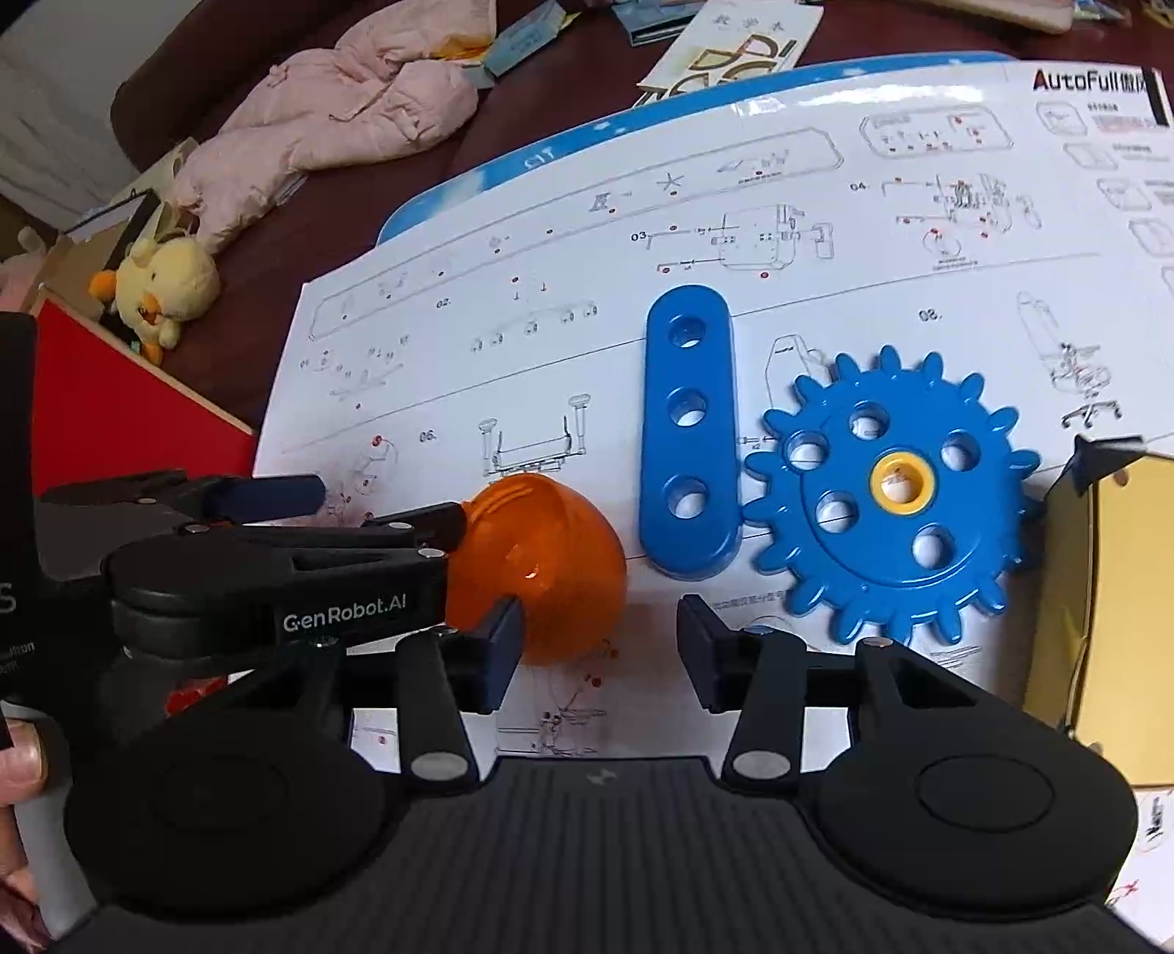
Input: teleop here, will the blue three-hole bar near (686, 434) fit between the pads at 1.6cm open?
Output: no
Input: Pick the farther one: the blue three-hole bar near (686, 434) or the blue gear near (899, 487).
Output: I think the blue three-hole bar.
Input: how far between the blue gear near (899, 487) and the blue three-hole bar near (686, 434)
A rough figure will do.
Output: roughly 9cm
